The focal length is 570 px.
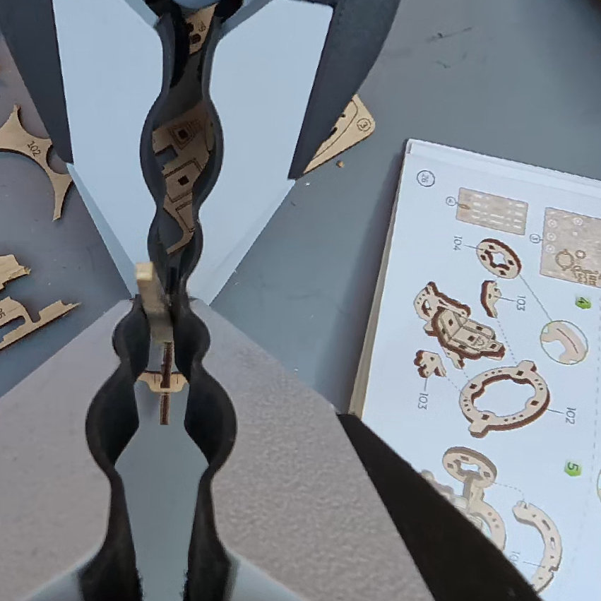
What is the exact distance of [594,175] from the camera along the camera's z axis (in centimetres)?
23.5

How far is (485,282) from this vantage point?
0.211 m

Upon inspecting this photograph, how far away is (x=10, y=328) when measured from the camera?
7.10 inches

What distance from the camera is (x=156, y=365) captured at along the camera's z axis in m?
0.181

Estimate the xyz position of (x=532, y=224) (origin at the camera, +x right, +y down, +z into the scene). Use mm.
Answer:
(74, -23, 223)

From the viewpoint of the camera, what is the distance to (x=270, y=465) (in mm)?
84

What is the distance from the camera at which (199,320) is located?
0.119 metres

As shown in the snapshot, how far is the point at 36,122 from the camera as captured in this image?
0.199 metres

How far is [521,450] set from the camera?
192 mm

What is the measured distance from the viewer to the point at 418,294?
0.668 feet

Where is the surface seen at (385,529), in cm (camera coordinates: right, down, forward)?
(1.0, 3.1, 7.7)
